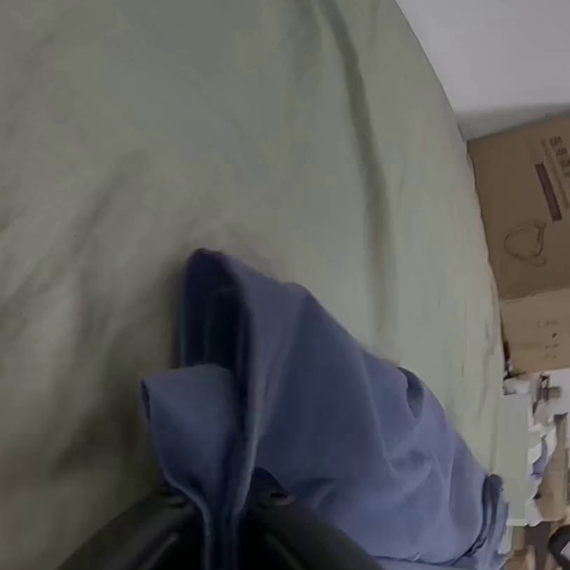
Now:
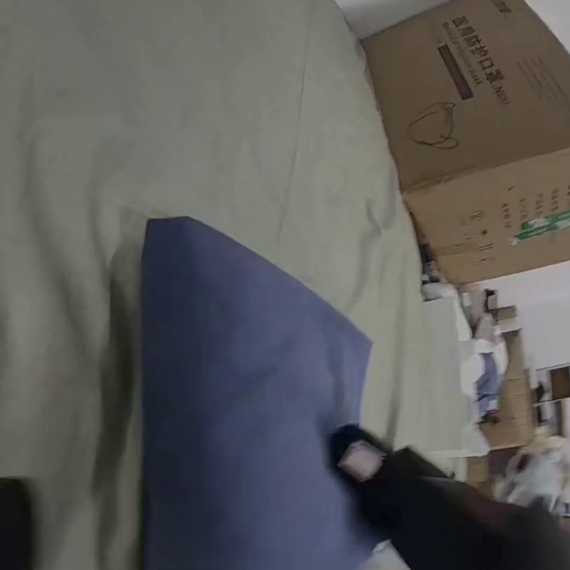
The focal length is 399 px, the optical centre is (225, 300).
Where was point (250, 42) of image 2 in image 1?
[444, 209]
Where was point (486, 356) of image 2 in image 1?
[542, 440]
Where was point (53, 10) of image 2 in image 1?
[397, 231]
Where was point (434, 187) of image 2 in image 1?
[522, 298]
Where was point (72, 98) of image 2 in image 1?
[414, 312]
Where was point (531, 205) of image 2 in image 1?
out of view
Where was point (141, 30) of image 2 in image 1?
[420, 233]
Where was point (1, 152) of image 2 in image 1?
[403, 364]
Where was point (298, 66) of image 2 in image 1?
[458, 215]
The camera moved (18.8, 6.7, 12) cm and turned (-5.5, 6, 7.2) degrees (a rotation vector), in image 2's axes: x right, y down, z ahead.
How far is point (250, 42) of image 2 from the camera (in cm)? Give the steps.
Match in image 1: (444, 209)
Lens distortion: too large to triangulate
Estimated depth ≈ 34.8 cm
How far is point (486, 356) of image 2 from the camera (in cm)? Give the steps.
Match in image 1: (542, 440)
Lens distortion: too large to triangulate
Estimated depth ≈ 96.8 cm
